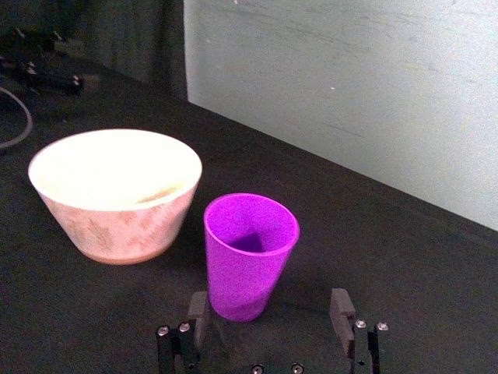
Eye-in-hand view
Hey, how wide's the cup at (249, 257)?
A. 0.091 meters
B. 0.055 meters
B. 0.055 meters
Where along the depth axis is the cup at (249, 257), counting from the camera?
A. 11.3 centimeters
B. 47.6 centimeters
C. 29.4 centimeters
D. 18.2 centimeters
D. 18.2 centimeters
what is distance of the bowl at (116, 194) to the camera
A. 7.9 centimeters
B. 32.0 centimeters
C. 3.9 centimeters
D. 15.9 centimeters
B. 32.0 centimeters
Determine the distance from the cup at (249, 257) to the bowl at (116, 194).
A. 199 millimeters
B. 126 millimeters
A. 199 millimeters
